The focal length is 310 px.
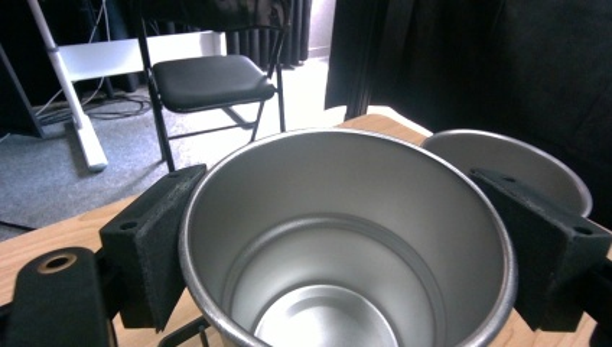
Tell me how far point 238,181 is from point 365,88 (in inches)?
57.52

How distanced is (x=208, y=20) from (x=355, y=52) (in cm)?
69.5

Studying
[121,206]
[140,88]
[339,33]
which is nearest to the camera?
[121,206]

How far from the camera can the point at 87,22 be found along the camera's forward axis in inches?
59.32

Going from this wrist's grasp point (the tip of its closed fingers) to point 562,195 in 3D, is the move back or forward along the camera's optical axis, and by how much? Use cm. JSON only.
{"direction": "forward", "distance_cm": 5.2}

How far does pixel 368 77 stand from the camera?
4.729 feet

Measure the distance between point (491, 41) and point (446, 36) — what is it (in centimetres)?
18.8

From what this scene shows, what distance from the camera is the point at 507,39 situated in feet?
3.496

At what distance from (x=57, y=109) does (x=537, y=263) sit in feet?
6.670

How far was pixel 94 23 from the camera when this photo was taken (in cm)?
152.6

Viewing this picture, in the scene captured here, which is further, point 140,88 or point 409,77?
point 140,88

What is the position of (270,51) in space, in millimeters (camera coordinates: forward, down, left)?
(2277, -891, 259)

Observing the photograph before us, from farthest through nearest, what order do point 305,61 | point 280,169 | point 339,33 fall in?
1. point 305,61
2. point 339,33
3. point 280,169

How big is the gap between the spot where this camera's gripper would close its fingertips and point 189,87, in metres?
0.997

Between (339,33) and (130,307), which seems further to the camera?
(339,33)

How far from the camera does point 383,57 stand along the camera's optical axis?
4.761 ft

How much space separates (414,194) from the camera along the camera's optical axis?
0.096m

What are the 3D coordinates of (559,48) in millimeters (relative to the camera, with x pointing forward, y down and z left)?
(952, -384, -775)

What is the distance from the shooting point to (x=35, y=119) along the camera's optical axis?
123.3cm

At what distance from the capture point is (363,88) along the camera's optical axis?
145.6cm

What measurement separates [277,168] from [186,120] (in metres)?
1.701

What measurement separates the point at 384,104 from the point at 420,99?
0.205 metres

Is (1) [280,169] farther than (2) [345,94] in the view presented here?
No

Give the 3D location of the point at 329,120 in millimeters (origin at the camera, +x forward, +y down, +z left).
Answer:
(1827, -309, -137)

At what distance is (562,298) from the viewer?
0.217 feet

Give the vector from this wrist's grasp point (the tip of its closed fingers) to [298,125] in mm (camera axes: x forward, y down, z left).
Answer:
(1652, -281, 55)

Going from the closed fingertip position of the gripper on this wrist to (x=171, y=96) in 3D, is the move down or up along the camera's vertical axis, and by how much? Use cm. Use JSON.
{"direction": "up", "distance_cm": 24.3}
